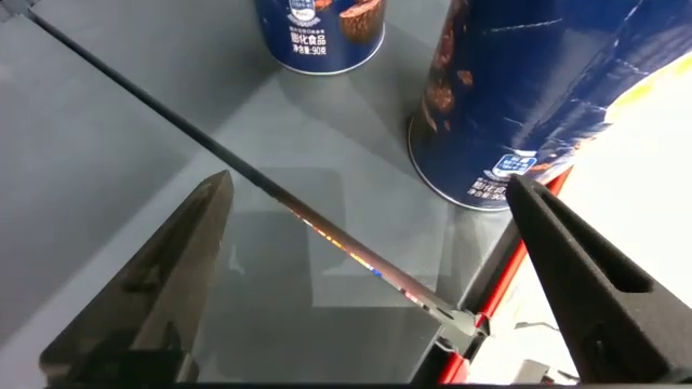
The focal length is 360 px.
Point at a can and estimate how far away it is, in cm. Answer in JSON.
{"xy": [322, 34], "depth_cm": 16.9}
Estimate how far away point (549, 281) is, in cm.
10.5
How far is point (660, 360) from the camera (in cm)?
7.0
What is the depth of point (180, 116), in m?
0.182
